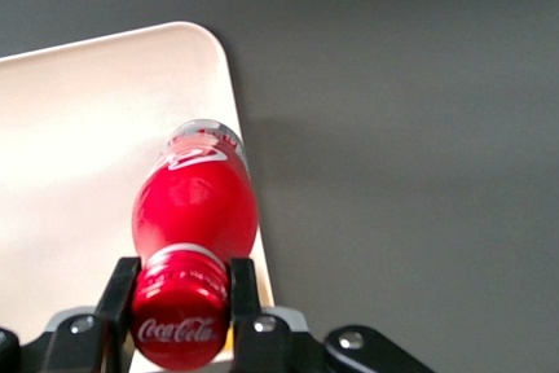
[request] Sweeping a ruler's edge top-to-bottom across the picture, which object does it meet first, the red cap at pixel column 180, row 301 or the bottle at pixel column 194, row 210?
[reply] The bottle
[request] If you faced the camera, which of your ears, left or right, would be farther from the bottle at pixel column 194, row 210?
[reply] Left
